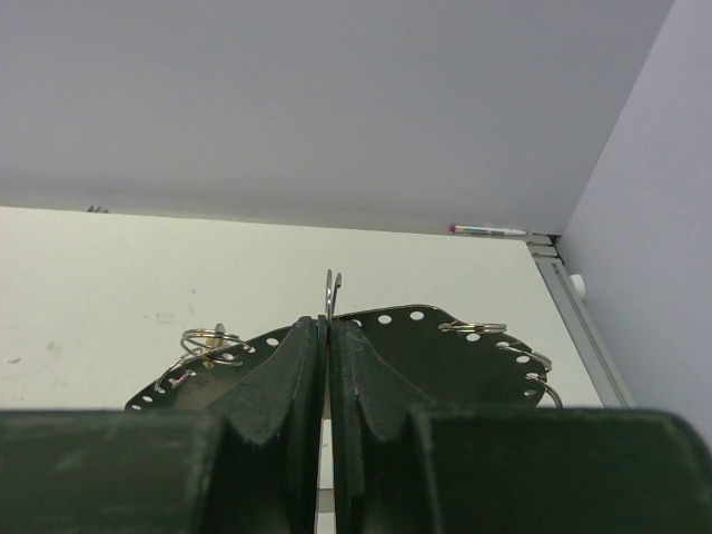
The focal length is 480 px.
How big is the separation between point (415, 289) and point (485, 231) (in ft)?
0.689

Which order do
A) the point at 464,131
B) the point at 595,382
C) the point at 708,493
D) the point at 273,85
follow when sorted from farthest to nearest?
the point at 464,131, the point at 273,85, the point at 595,382, the point at 708,493

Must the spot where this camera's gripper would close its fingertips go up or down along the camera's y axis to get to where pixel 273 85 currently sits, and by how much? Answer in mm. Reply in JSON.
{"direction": "up", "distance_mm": 262}

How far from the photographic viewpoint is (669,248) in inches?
22.58

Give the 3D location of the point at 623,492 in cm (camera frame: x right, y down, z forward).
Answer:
(1.7, 1.4, 3.1)

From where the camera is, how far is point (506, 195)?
2.535ft

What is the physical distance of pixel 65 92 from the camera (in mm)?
635

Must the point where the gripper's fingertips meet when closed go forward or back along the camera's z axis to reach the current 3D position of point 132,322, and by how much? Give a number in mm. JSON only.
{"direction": "forward", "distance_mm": 414}

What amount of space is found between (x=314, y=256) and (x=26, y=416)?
2.173ft

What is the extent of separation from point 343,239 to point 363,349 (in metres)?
0.625

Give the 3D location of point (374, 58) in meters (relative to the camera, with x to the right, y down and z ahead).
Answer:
(0.023, -0.270, 0.624)

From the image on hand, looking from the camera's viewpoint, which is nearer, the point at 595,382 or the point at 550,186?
the point at 595,382

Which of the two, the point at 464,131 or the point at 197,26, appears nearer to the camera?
the point at 197,26

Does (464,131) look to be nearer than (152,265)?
No

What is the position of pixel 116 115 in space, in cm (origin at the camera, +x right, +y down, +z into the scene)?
(-33.7, -21.3, 66.0)

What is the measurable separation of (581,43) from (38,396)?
75.5 centimetres

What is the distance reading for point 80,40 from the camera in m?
0.591

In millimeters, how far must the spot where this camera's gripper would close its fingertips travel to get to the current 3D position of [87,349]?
482

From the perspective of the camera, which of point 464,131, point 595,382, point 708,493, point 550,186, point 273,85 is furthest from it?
point 550,186

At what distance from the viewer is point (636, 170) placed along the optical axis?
2.106ft

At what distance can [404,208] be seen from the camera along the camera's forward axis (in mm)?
785

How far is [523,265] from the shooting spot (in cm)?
73.1

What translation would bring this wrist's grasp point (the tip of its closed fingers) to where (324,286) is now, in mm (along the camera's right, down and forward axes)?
(-34, 8, 499)

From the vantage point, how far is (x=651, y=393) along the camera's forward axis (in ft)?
1.904

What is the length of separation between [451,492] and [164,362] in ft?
1.797

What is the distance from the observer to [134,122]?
668 mm

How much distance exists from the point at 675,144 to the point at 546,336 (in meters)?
0.272
